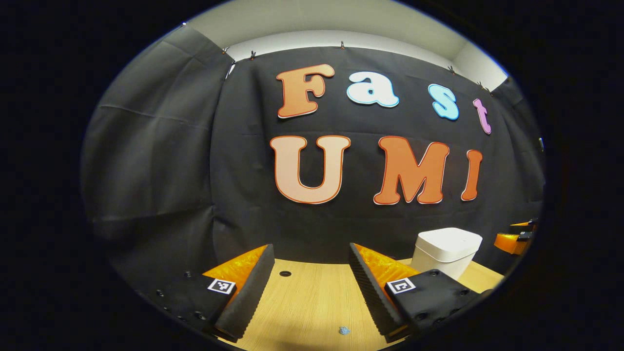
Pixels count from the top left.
Is the surface at [185, 187] more than 30 cm from where the picture was taken? Answer yes or no.
=> yes
Is the surface at [298, 119] more distant from the camera than 99 cm? Answer yes or no.
=> no
Estimate the distance between the camera and the surface at [208, 217]. Give it in centimetres. Reply in plain English.
=> The range from the camera to the surface at [208, 217] is 49 cm.
